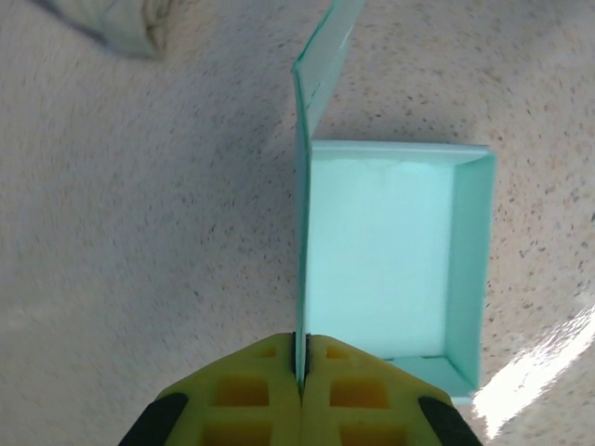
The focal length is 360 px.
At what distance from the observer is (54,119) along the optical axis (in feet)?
1.231

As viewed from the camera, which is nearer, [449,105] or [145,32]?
[449,105]

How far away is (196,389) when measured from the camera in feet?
0.210

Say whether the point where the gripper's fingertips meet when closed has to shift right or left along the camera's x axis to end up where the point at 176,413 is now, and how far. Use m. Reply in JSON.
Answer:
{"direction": "left", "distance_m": 0.021}

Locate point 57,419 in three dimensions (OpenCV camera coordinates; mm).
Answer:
(-278, 228, 414)

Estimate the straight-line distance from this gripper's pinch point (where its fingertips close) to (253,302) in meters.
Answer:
0.222

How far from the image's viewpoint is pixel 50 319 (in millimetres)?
404

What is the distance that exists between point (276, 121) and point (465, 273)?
178 mm

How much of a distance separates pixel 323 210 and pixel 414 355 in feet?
0.397

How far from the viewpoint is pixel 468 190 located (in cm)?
23.1

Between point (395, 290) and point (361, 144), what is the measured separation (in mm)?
104

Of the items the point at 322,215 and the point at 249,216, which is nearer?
the point at 322,215

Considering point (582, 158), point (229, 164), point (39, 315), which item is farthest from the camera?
point (39, 315)

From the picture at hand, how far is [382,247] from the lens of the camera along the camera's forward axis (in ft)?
0.815

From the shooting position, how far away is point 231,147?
30.4cm

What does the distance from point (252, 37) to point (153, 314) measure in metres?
0.266

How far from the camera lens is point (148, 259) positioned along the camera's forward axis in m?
0.346

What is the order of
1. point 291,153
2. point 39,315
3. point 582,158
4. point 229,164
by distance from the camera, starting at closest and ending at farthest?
1. point 582,158
2. point 291,153
3. point 229,164
4. point 39,315

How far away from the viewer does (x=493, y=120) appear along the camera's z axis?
234 millimetres

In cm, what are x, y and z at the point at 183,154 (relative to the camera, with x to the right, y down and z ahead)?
(-10.1, -6.0, 32.2)

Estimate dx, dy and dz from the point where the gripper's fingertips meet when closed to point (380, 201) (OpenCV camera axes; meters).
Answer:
(0.055, -0.049, 0.152)

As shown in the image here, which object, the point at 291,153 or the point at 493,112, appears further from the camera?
the point at 291,153

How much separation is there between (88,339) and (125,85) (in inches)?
10.47

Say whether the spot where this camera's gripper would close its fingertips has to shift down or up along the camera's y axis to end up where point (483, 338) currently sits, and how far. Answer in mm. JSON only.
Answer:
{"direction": "down", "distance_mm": 45}

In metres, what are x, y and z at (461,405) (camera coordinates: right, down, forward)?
(0.116, 0.130, 0.254)

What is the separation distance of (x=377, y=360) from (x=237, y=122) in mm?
259

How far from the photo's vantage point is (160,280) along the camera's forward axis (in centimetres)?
34.3
